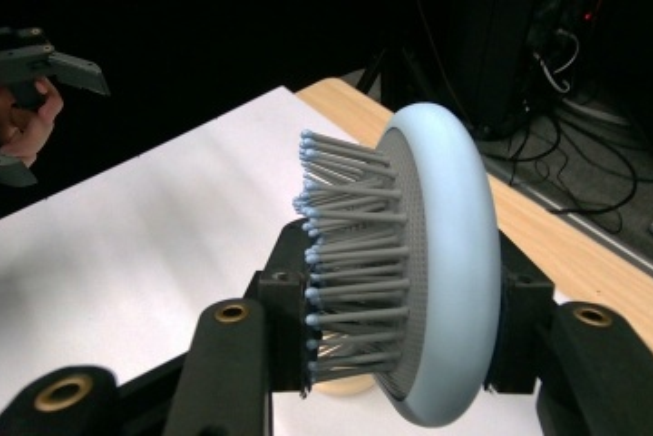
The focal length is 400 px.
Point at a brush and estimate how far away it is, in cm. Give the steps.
Position in the image: (394, 198)
Edges: (311, 272), (500, 260)
Apparent span = √((500 − 311)² + (272 − 260)²) = 189 px
Physical span ≈ 3.7 cm
Distance = focal length × physical span ÷ apparent span = 400 × 3.7 ÷ 189 = 7.8 cm
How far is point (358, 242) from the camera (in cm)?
8.3
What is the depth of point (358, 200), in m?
0.087
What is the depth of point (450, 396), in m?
0.072
